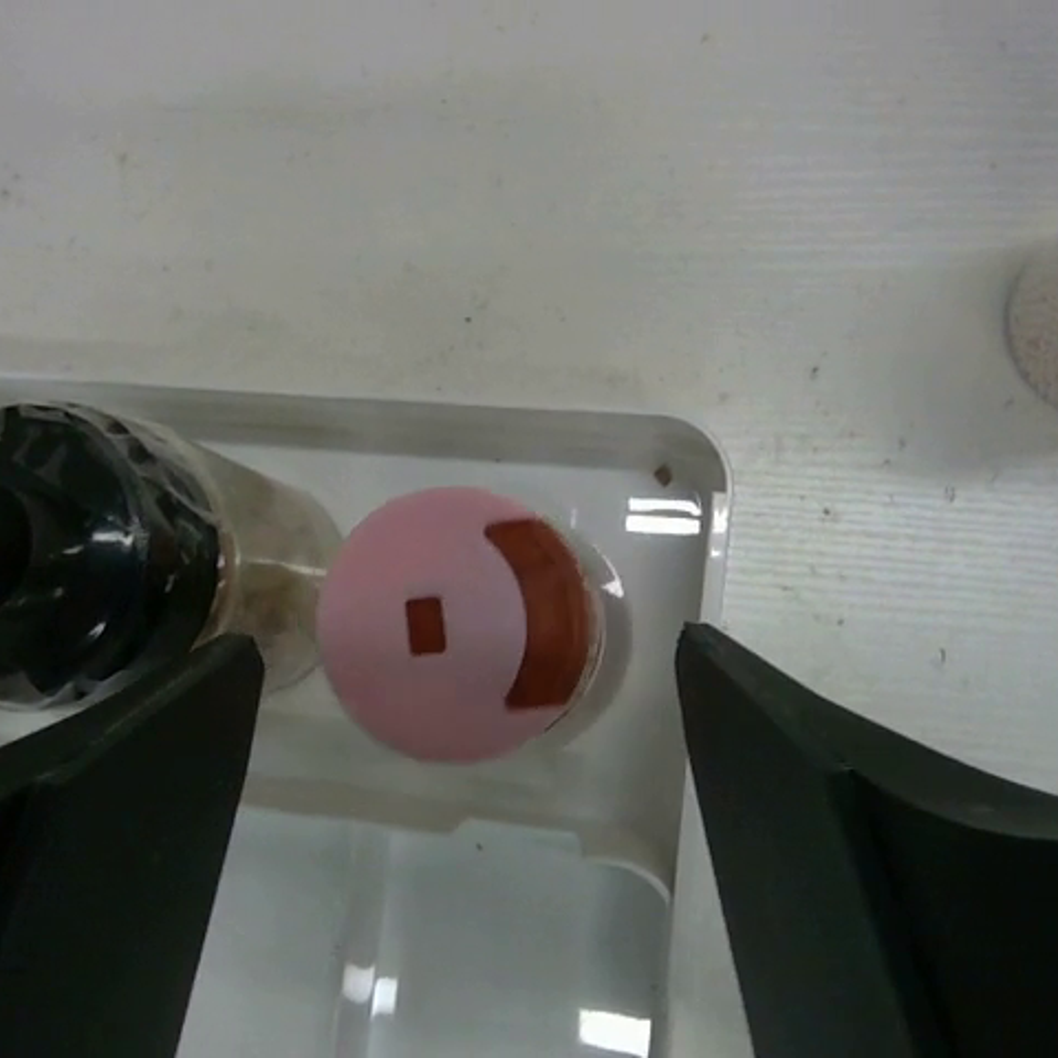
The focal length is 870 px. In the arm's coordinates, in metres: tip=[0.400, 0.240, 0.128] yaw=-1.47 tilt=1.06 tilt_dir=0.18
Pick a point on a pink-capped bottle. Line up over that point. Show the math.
Pink-capped bottle: pixel (457, 620)
Where the gripper would land: (466, 649)
Gap right in the picture ≈ -0.001 m
Gap up in the picture ≈ 0.004 m
Picture right, in the arm's axes = (cos(yaw), sin(yaw)) = (cos(-1.47), sin(-1.47)) = (0.101, -0.995)
Picture up, in the arm's axes = (-sin(yaw), cos(yaw)) = (0.995, 0.101)
Move = gap right · picture right + gap up · picture up = -0.001 · (0.101, -0.995) + 0.004 · (0.995, 0.101) = (0.004, 0.001) m
Goal = tip + move = (0.400, 0.240) + (0.004, 0.001) = (0.404, 0.241) m
Length of the move = √(0.004² + 0.001²) = 0.004 m
Already lined up (within 0.02 m)? 0.004 < 0.02, so yes
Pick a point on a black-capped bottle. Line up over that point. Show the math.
Black-capped bottle: pixel (7, 560)
Where the gripper would land: (466, 649)
Gap right in the picture ≈ -0.071 m
Gap up in the picture ≈ 0.015 m
Picture right, in the arm's axes = (cos(yaw), sin(yaw)) = (cos(-1.47), sin(-1.47)) = (0.101, -0.995)
Picture up, in the arm's axes = (-sin(yaw), cos(yaw)) = (0.995, 0.101)
Move = gap right · picture right + gap up · picture up = -0.071 · (0.101, -0.995) + 0.015 · (0.995, 0.101) = (0.008, 0.072) m
Goal = tip + move = (0.400, 0.240) + (0.008, 0.072) = (0.408, 0.312) m
Length of the move = √(0.008² + 0.072²) = 0.072 m
Already lined up (within 0.02 m)? 0.072 ≥ 0.02, so no
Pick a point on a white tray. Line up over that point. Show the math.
White tray: pixel (697, 472)
Where the gripper would land: (466, 649)
Gap right in the picture ≈ 0.046 m
Gap up in the picture ≈ 0.051 m
Picture right, in the arm's axes = (cos(yaw), sin(yaw)) = (cos(-1.47), sin(-1.47)) = (0.101, -0.995)
Picture up, in the arm's axes = (-sin(yaw), cos(yaw)) = (0.995, 0.101)
Move = gap right · picture right + gap up · picture up = 0.046 · (0.101, -0.995) + 0.051 · (0.995, 0.101) = (0.055, -0.041) m
Goal = tip + move = (0.400, 0.240) + (0.055, -0.041) = (0.455, 0.199) m
Length of the move = √(0.055² + (-0.041)²) = 0.069 m
Already lined up (within 0.02 m)? 0.069 ≥ 0.02, so no
